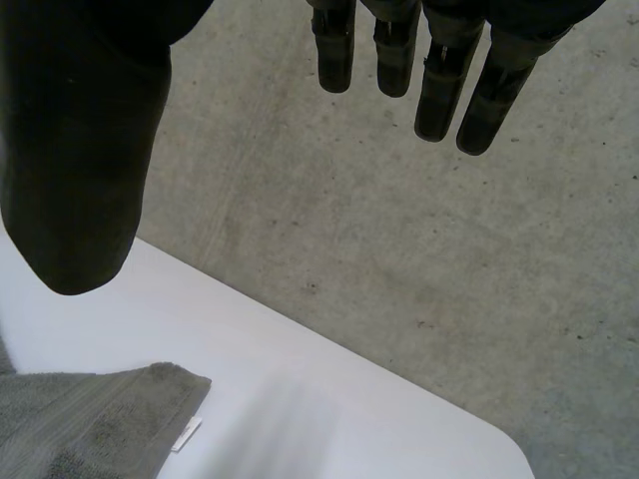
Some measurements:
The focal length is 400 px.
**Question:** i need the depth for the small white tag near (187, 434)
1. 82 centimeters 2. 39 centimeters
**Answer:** 2

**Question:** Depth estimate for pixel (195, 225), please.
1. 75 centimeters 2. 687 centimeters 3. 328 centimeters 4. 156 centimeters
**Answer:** 1

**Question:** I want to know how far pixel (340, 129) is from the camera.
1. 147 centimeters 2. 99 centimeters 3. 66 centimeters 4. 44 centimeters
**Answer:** 3

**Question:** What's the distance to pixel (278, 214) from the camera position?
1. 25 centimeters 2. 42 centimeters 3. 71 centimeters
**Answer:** 3

